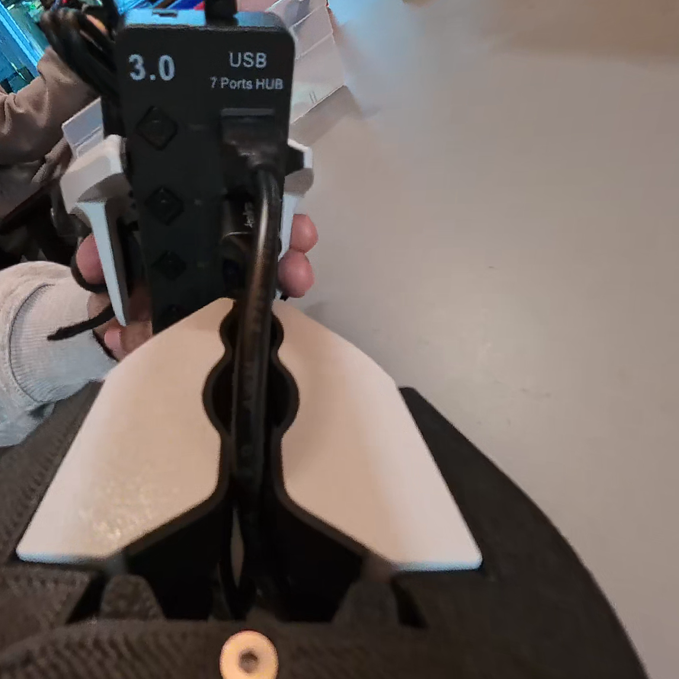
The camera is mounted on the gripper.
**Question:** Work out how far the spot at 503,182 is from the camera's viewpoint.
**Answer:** 295 mm

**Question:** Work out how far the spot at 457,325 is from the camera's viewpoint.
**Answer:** 234 mm

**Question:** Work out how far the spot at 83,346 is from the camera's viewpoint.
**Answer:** 260 mm

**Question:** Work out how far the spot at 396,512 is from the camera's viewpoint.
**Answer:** 75 mm

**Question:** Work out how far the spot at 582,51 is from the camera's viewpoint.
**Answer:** 361 mm

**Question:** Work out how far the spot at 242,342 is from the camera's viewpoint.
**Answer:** 94 mm

